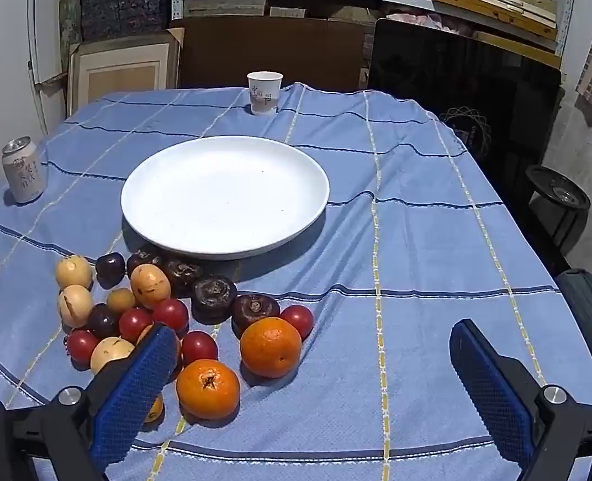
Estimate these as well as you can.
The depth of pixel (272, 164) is 0.483 meters.
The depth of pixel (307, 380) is 0.256 meters.
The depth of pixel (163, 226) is 0.377 meters.
